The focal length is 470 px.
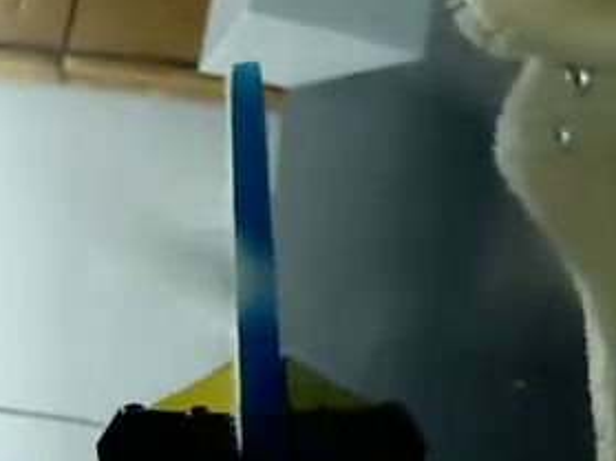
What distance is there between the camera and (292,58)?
17.56 inches

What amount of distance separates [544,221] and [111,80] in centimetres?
143.7

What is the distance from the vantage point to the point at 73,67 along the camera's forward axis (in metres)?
1.226

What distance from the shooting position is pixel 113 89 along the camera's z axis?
1357 mm

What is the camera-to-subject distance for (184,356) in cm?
154.4

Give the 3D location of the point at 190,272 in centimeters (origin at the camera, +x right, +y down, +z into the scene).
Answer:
(-38.8, 14.2, 152.3)

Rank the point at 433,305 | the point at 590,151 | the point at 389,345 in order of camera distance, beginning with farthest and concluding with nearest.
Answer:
the point at 389,345
the point at 433,305
the point at 590,151

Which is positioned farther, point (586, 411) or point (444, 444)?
point (444, 444)

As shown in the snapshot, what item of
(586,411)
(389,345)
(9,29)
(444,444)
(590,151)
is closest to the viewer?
(590,151)

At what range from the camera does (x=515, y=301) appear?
23.2cm

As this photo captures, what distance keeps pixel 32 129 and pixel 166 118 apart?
46.0cm

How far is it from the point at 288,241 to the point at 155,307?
3.357 feet

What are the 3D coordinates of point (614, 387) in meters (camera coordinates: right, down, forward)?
(0.096, 0.050, 0.117)

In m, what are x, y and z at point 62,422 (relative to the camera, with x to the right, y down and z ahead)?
(-0.859, 0.711, 1.416)

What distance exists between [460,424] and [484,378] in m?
0.036

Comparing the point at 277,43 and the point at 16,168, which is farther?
the point at 16,168

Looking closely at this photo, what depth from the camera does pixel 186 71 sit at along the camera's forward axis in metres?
1.328

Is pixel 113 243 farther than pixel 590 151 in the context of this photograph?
Yes

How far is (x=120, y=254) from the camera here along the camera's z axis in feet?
4.730

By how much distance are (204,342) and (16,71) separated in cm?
110.8

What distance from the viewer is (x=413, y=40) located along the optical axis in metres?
0.333

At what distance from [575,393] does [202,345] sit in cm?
149.5

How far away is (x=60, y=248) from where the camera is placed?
1.374m
